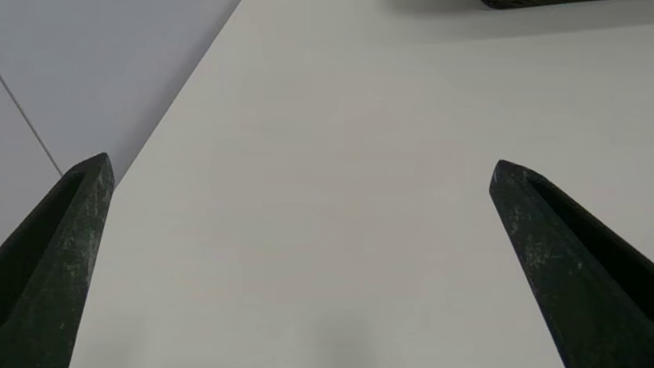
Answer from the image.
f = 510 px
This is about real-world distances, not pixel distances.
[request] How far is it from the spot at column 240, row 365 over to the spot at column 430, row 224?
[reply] 12.3 centimetres
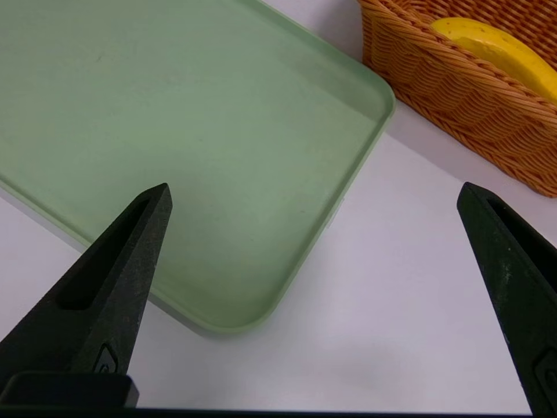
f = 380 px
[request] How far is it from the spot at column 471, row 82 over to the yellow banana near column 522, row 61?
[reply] 11.8 centimetres
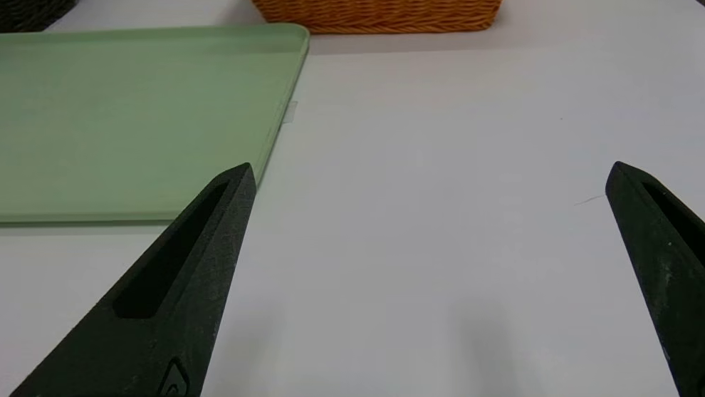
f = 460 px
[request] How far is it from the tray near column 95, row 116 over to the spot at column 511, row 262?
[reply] 33.0 centimetres
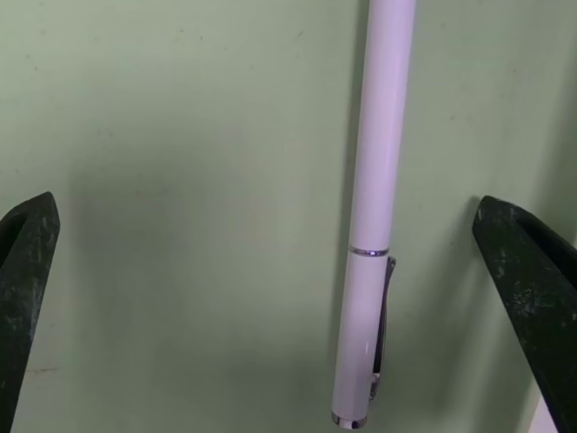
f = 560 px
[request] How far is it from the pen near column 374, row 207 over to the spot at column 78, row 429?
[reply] 9.6 centimetres
